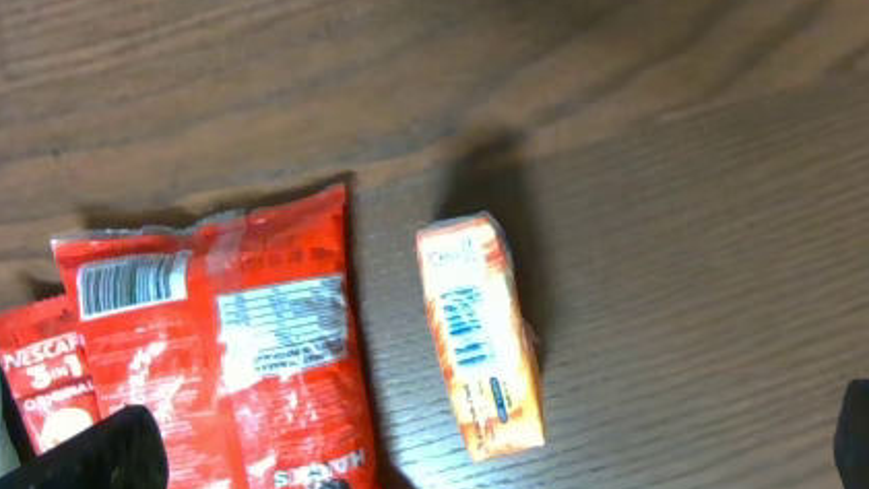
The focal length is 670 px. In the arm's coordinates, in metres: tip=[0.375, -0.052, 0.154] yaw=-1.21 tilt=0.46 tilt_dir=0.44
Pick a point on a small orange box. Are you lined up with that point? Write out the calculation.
Small orange box: pixel (473, 312)
Where the gripper would land: (498, 331)
Offset right in the image ≈ -0.007 m
Offset up in the image ≈ 0.006 m
Image right, in the arm's axes = (cos(yaw), sin(yaw)) = (cos(-1.21), sin(-1.21)) = (0.353, -0.936)
Image up, in the arm's axes = (-sin(yaw), cos(yaw)) = (0.936, 0.353)
Move = offset right × image right + offset up × image up = -0.007 × (0.353, -0.936) + 0.006 × (0.936, 0.353) = (0.003, 0.009) m
Target = tip + move = (0.375, -0.052) + (0.003, 0.009) = (0.378, -0.043) m
Distance to move = √(0.003² + 0.009²) = 0.009 m
Lined up (within 0.02 m)? 0.009 < 0.02, so yes
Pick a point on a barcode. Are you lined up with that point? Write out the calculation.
Barcode: pixel (139, 281)
Where the gripper would land: (498, 331)
Offset right in the image ≈ -0.128 m
Offset up in the image ≈ 0.013 m
Image right, in the arm's axes = (cos(yaw), sin(yaw)) = (cos(-1.21), sin(-1.21)) = (0.353, -0.936)
Image up, in the arm's axes = (-sin(yaw), cos(yaw)) = (0.936, 0.353)
Move = offset right × image right + offset up × image up = -0.128 × (0.353, -0.936) + 0.013 × (0.936, 0.353) = (-0.033, 0.124) m
Target = tip + move = (0.375, -0.052) + (-0.033, 0.124) = (0.342, 0.072) m
Distance to move = √((-0.033)² + 0.124²) = 0.128 m
Lined up (within 0.02 m)? 0.128 ≥ 0.02, so no
